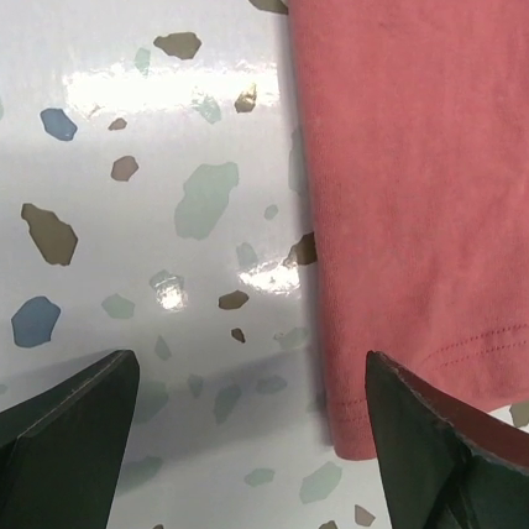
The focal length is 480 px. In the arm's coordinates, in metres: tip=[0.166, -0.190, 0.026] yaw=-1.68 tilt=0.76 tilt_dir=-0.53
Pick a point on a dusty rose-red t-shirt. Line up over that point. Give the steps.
Dusty rose-red t-shirt: at (483, 118)
Where the gripper would land: (233, 347)
Gap right in the image ≈ 0.098 m
Gap up in the image ≈ 0.081 m
Image right, in the arm's axes = (cos(yaw), sin(yaw)) = (cos(-1.68), sin(-1.68)) = (-0.109, -0.994)
Image up, in the arm's axes = (-sin(yaw), cos(yaw)) = (0.994, -0.109)
Move = gap right × image right + gap up × image up = 0.098 × (-0.109, -0.994) + 0.081 × (0.994, -0.109) = (0.070, -0.106) m
New position = tip + move = (0.166, -0.190) + (0.070, -0.106) = (0.236, -0.296) m
Length of the move = √(0.070² + (-0.106)²) = 0.127 m
Lined up before the move (within 0.02 m)? 0.127 ≥ 0.02, so no
